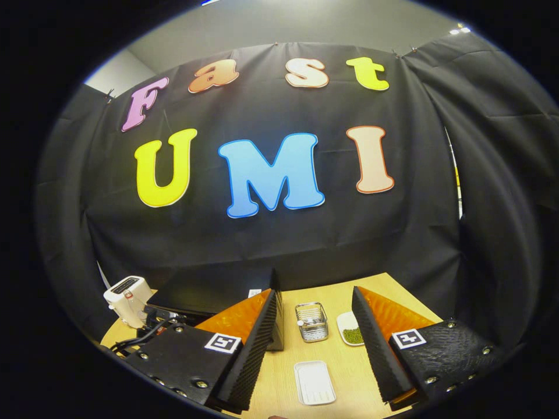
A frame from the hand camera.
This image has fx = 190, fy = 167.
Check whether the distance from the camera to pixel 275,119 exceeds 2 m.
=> no
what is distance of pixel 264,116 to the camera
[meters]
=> 0.618
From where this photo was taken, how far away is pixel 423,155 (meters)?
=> 0.595
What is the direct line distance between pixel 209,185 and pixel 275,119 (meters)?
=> 0.361
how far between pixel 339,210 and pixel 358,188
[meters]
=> 0.117
